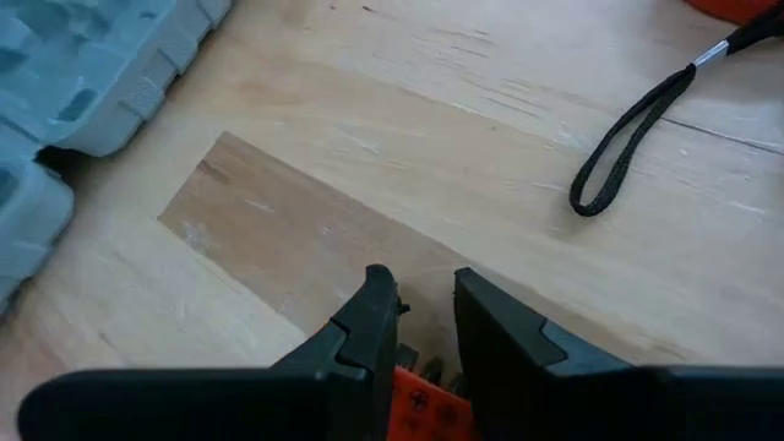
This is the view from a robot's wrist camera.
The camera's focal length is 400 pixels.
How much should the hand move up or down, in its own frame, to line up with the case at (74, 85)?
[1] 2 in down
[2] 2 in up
2
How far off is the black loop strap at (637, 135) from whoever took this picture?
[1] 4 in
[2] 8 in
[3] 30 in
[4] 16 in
1
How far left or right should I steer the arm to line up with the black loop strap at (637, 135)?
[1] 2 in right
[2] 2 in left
1
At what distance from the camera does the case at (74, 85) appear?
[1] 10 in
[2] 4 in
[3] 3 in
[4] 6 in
4
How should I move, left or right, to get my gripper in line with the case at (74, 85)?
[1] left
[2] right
1
